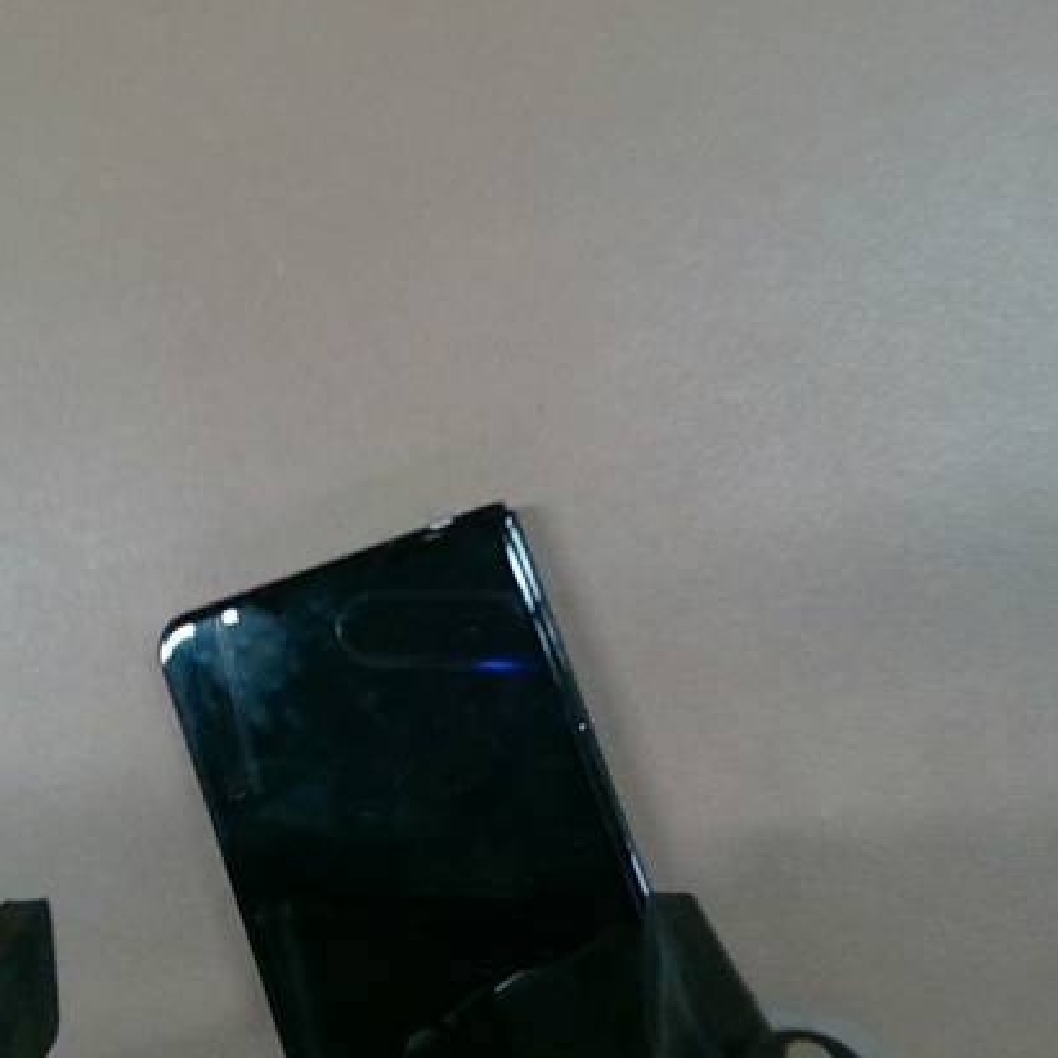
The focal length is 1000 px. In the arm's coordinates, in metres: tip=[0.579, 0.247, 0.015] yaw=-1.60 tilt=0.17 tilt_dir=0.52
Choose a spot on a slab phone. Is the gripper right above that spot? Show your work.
Slab phone: at (397, 799)
Where the gripper would land: (366, 892)
Offset right in the image ≈ 0.006 m
Offset up in the image ≈ 0.016 m
Image right, in the arm's axes = (cos(yaw), sin(yaw)) = (cos(-1.60), sin(-1.60)) = (-0.029, -1.000)
Image up, in the arm's axes = (-sin(yaw), cos(yaw)) = (1.000, -0.029)
Move = offset right × image right + offset up × image up = 0.006 × (-0.029, -1.000) + 0.016 × (1.000, -0.029) = (0.016, -0.006) m
Goal = tip + move = (0.579, 0.247) + (0.016, -0.006) = (0.595, 0.241) m
Length of the move = √(0.016² + (-0.006)²) = 0.017 m
Lined up (within 0.02 m)? 0.017 < 0.02, so yes
